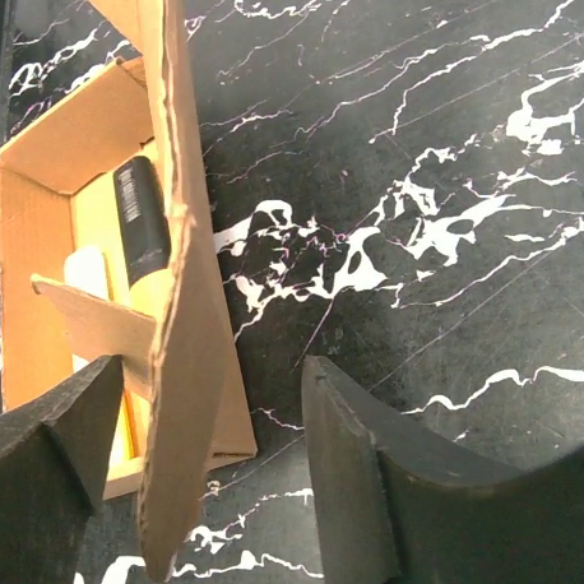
the box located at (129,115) left/right of gripper:
left
the box approach-axis distance ahead of gripper (centimeters):
17.2
